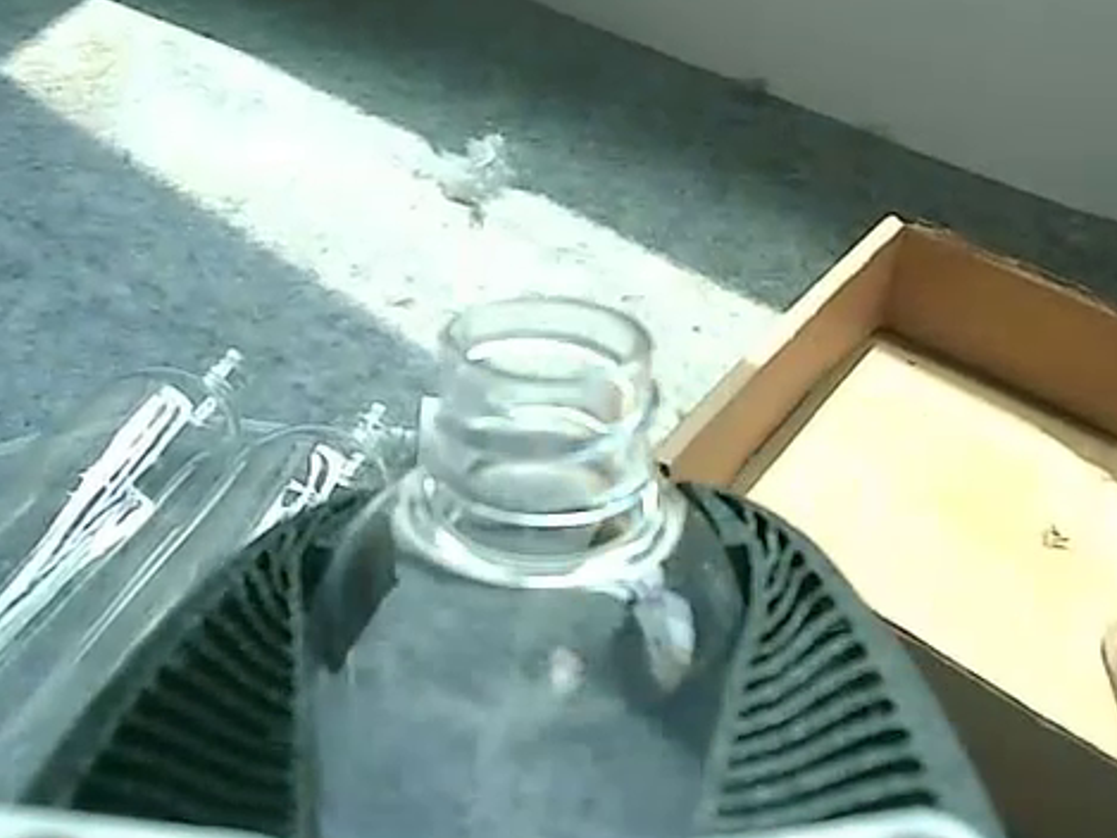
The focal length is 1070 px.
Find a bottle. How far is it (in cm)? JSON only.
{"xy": [525, 617], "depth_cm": 10.2}
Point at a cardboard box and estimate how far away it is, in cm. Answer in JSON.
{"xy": [958, 420], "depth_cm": 32.3}
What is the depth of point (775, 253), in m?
0.389
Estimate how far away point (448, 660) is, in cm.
10.0
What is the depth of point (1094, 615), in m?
0.269
